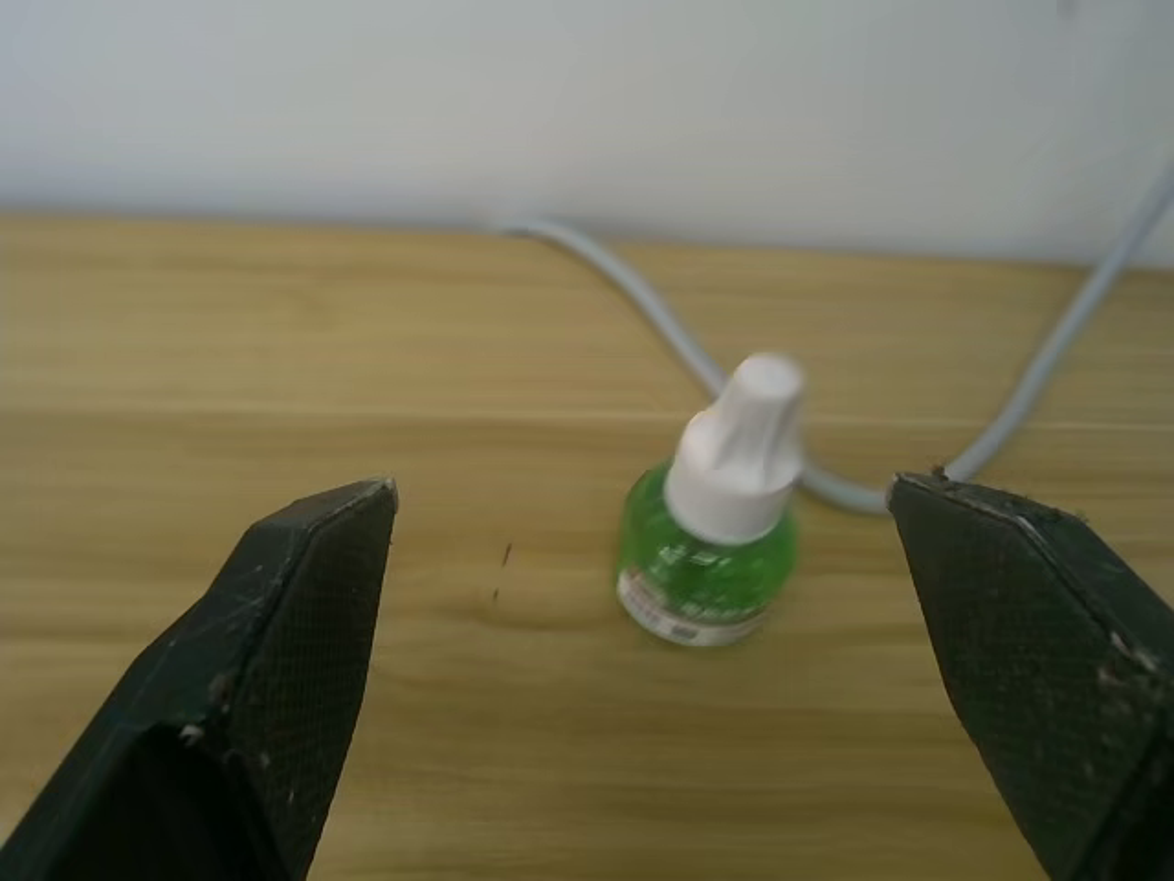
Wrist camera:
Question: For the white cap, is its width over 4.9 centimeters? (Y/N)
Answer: N.

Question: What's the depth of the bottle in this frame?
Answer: Around 15.1 centimeters.

